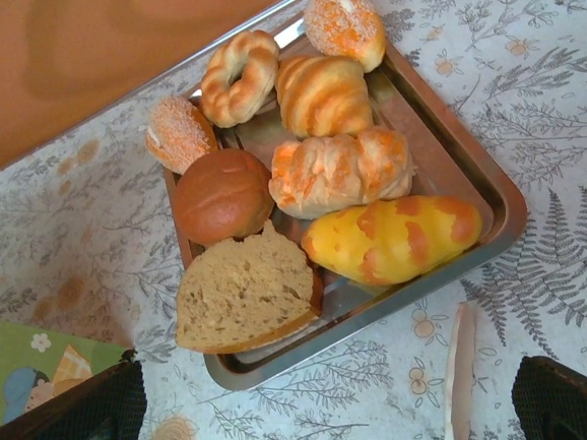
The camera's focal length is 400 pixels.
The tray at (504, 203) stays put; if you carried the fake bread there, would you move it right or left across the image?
Right
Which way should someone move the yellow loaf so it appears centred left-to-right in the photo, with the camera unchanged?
Left
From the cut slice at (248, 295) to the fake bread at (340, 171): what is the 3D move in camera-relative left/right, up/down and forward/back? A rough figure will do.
7 centimetres to the right, 9 centimetres up, 1 centimetre back
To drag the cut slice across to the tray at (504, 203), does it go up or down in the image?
Up
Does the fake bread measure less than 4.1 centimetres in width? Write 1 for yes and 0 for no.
0
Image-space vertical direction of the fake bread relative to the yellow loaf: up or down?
Up
